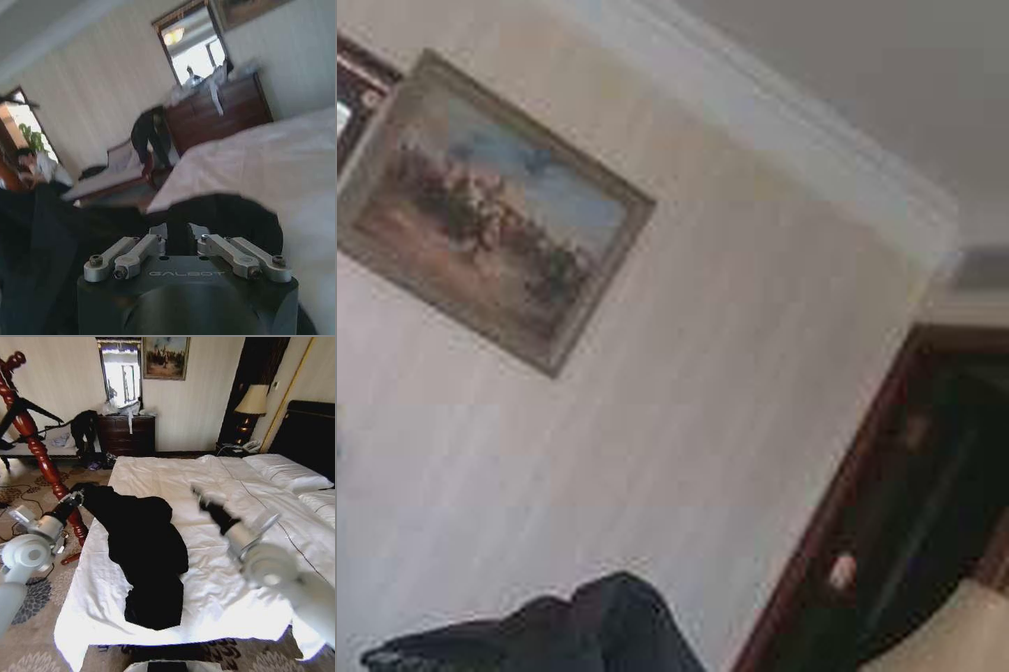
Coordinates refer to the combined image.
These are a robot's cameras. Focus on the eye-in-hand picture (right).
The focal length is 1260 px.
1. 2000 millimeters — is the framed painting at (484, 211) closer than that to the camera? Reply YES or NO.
NO
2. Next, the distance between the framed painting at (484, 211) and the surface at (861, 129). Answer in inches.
48.3
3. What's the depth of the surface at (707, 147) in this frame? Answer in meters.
3.909
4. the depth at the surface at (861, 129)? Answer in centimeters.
405.4
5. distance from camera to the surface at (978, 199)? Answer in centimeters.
415.3
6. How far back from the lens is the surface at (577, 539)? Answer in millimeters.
3778
